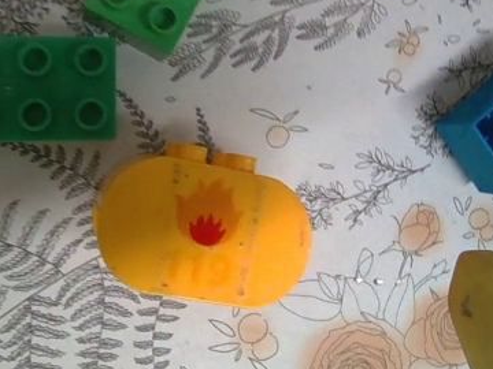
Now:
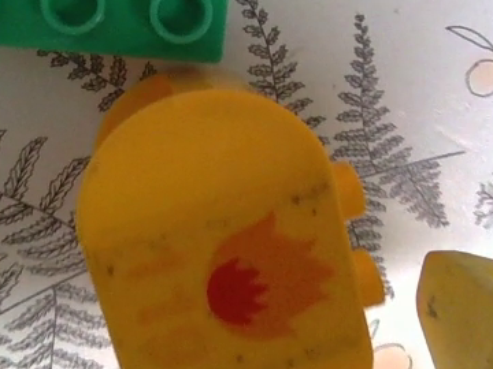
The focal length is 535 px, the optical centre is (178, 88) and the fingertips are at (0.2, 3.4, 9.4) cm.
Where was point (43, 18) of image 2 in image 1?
[19, 124]
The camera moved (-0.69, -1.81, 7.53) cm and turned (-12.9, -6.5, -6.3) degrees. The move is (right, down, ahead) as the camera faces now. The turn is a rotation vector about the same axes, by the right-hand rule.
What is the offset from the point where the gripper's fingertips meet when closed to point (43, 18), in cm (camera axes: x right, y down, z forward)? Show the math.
Match in image 1: (19, 124)
Lens distortion: small
With the camera's turn undone = (19, 124) rotated by (12.9, 6.5, 6.3) degrees = (85, -11)
Disparity in x = 85 - 43 = 42 px
Pixels from centre = 85 - 178 = -93 px
Depth = (focal length · move right - pixels from centre · move ahead) / disparity = (535 · (-0.69) - (-93) · 7.53) / 42 = (-369.15 - (-700.29)) / 42 = 331.14 / 42 = 7.9 cm
Right of the camera = (x - centre x) · depth / focal length = (43 - 178) · 7.9 / 535 = -2.0 cm
Down from the camera = (y - centre y) · depth / focal length = (18 - 88) · 7.9 / 535 = -1.0 cm
From the fingertips = (right, down, depth) - fingertips = (-2.0, -1.0, 7.9) - (0.2, 3.4, 9.4) = (-2.2, -4.4, -1.5) cm
Would the fingertips close on that exact spot? no
